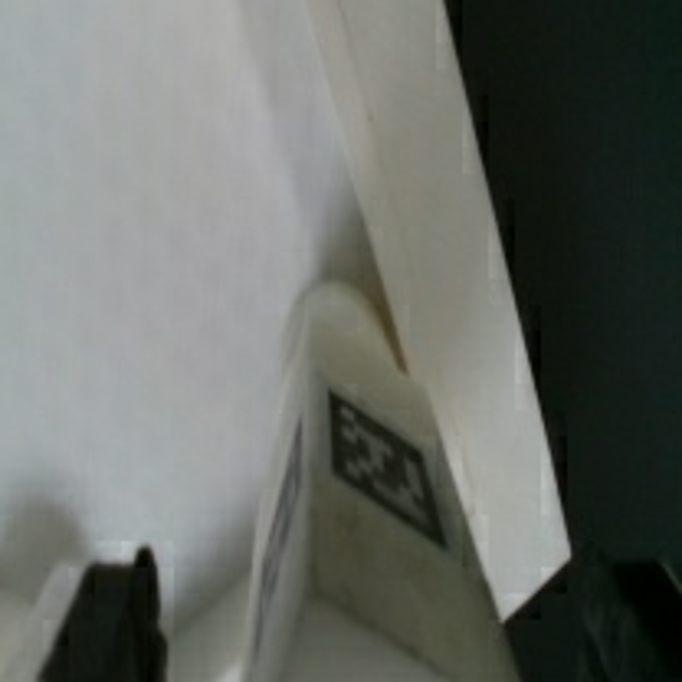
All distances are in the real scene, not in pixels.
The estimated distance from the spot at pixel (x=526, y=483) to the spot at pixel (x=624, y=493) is 0.055 m.
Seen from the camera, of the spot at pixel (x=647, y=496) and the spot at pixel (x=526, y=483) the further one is the spot at pixel (x=647, y=496).
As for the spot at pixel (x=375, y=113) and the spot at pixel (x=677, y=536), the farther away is the spot at pixel (x=677, y=536).
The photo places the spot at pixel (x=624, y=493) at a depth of 0.168 m.
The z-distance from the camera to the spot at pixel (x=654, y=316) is 0.159 m.
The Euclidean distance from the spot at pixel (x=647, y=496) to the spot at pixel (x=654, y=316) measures 0.034 m.
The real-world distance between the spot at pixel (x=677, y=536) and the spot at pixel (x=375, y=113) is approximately 0.134 m.
